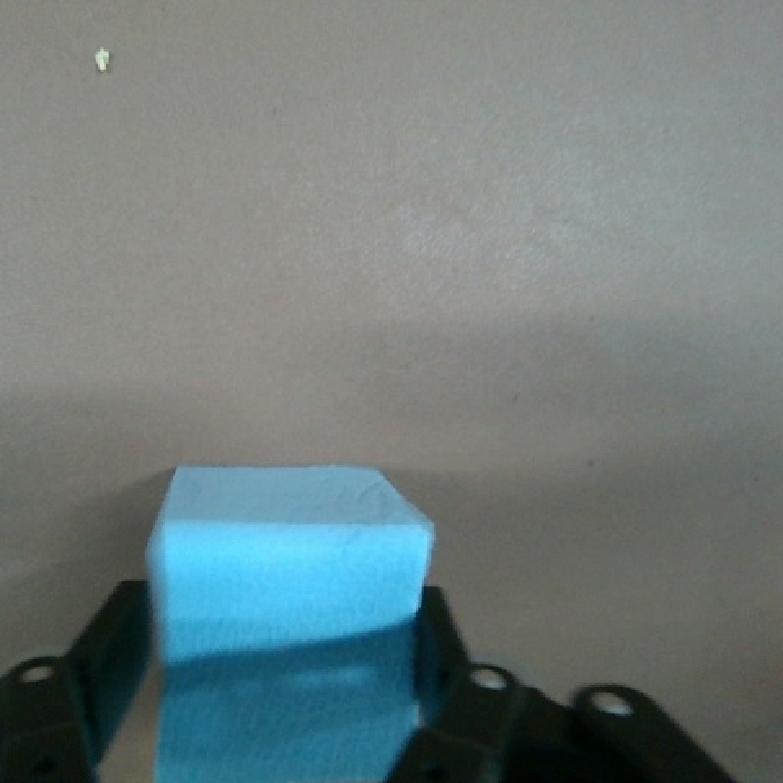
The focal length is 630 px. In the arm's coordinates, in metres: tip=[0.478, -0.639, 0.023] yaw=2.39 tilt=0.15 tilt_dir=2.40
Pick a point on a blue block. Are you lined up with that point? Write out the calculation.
Blue block: at (287, 628)
Going straight down, the gripper lands at: (280, 637)
Gap right in the image: about 0.000 m
Gap up in the image: about 0.013 m
Image right, in the arm's axes = (cos(yaw), sin(yaw)) = (cos(2.39), sin(2.39)) = (-0.731, 0.683)
Image up, in the arm's axes = (-sin(yaw), cos(yaw)) = (-0.683, -0.731)
Move = gap right * image right + gap up * image up = 0.000 * (-0.731, 0.683) + 0.013 * (-0.683, -0.731) = (-0.009, -0.010) m
Target = tip + move = (0.478, -0.639) + (-0.009, -0.010) = (0.469, -0.649) m
Length of the move = sqrt((-0.009)^2 + (-0.010)^2) = 0.013 m
Lined up (within 0.02 m)? 0.013 < 0.02, so yes
